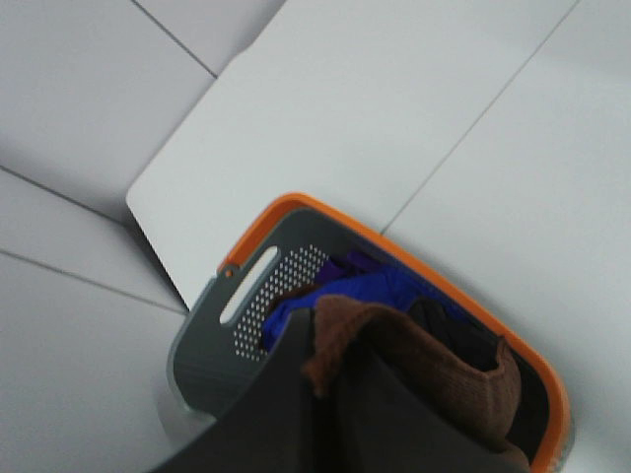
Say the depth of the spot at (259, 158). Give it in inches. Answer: 36.2
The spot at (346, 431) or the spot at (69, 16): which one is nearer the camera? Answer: spot at (346, 431)
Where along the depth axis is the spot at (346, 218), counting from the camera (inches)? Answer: 19.7
